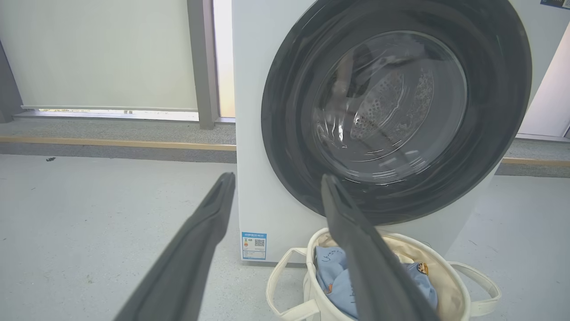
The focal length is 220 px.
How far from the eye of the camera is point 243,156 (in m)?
0.48

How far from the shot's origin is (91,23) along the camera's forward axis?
3.761 feet

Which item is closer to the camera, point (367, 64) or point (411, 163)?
point (367, 64)

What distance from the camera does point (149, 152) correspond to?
1270mm

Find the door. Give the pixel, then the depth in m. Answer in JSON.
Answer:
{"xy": [396, 112], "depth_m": 0.467}

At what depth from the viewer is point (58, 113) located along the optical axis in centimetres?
137.5

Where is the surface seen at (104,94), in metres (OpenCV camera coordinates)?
(-1.100, -0.366, 1.335)

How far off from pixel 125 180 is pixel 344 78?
109.9 centimetres

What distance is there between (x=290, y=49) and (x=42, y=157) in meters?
1.59

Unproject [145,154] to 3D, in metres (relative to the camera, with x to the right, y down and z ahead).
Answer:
(-0.802, 0.005, 1.284)

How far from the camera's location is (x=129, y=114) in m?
1.39

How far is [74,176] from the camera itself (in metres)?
1.04

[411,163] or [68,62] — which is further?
[68,62]

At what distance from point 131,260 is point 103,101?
3.818ft

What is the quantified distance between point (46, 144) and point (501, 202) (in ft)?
7.79

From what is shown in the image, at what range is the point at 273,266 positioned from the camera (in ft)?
2.16

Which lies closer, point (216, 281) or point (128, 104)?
point (216, 281)

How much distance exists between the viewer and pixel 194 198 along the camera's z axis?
0.96 meters
